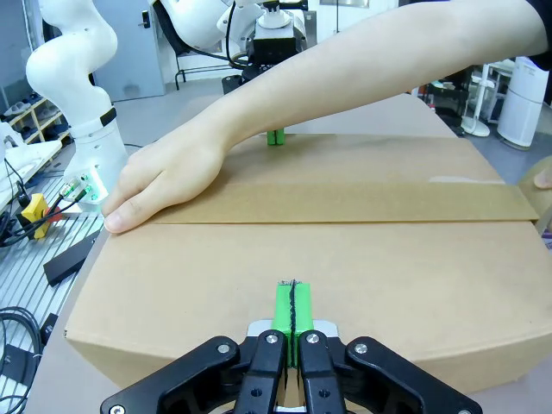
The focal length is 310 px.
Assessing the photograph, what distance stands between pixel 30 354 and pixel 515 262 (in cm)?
62.3

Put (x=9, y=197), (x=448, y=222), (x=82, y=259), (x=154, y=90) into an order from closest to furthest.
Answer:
(x=448, y=222), (x=82, y=259), (x=9, y=197), (x=154, y=90)

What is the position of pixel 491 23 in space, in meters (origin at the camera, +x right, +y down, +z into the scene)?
(0.207, -0.184, 0.208)

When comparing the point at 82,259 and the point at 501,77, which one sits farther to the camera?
the point at 501,77

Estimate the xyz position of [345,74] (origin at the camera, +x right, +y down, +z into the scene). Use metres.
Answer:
(0.058, -0.118, 0.241)

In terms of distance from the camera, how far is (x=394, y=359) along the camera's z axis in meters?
0.089

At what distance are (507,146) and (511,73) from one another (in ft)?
2.488

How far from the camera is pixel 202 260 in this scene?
0.599 ft

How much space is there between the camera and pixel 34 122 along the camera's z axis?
7.481 feet

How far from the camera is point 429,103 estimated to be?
250.4 cm

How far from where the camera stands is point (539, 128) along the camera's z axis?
272.7 cm

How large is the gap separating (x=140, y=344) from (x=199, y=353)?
76 millimetres

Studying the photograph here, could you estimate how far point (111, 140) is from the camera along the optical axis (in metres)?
0.619

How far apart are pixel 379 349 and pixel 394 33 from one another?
0.835 ft

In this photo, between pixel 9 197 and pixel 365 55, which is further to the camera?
pixel 9 197

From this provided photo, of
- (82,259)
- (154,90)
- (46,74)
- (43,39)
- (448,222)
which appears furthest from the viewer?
(154,90)

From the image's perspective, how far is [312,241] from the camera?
191 millimetres

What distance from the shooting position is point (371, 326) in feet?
0.500

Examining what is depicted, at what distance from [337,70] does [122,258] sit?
22.2 cm

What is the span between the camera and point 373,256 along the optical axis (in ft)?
0.608

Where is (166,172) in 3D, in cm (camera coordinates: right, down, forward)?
(-8.3, -3.2, 22.5)

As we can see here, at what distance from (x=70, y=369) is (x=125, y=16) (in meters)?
3.866

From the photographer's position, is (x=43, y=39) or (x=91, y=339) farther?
(x=43, y=39)
